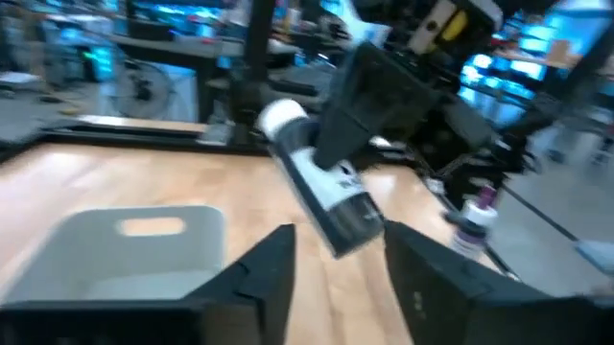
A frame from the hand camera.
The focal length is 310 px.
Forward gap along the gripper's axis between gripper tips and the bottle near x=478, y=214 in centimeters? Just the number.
20.0
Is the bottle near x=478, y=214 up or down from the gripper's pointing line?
down
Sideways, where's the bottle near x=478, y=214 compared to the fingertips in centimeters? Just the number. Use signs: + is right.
16.9
